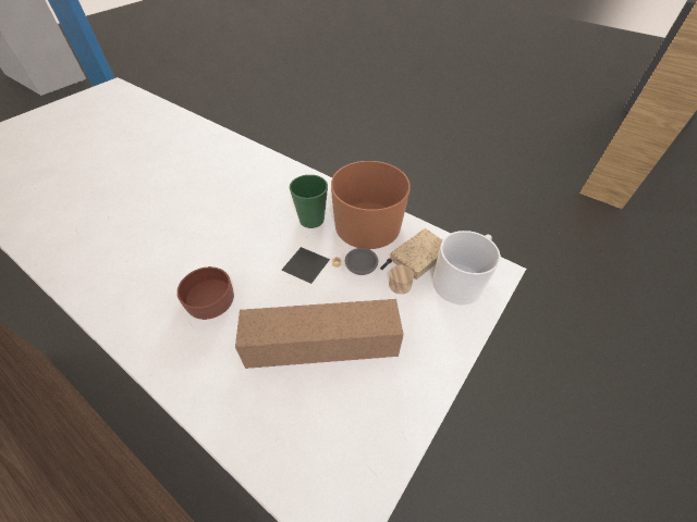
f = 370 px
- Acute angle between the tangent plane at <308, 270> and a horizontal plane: 0°
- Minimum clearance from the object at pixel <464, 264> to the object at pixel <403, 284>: 1.4 inches
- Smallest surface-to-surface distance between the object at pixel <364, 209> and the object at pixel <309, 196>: 0.3 inches
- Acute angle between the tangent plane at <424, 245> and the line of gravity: 90°
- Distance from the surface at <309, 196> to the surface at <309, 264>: 5.8 inches
